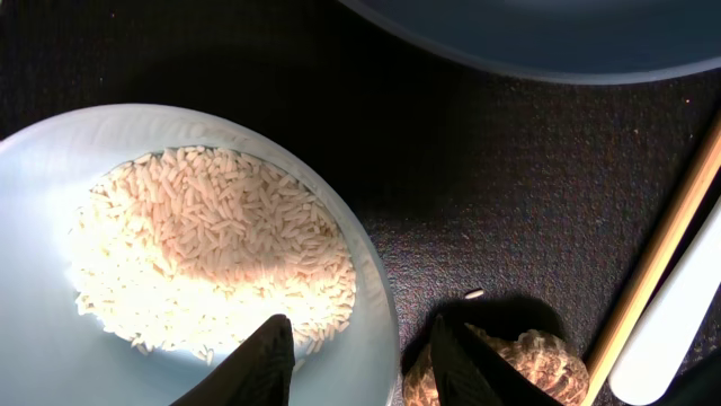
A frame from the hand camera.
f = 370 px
Under 0.3 m from my fingertips to the wooden chopstick? True or false?
True.

Which way should you move, and how far in each direction, so you point directly at the light-blue bowl located at (69, 364)?
0.094 m left; 0.026 m down.

How far should I advance the hand so its fingertips are level with the light-blue bowl located at (69, 364)?
Roughly 0.012 m.

